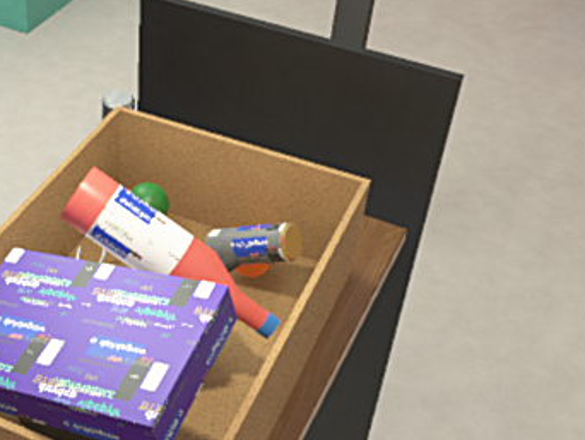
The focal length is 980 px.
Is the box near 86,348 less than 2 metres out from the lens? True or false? True.
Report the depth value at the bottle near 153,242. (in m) 1.18 metres.
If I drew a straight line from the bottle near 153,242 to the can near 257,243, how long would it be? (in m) 0.21 metres.
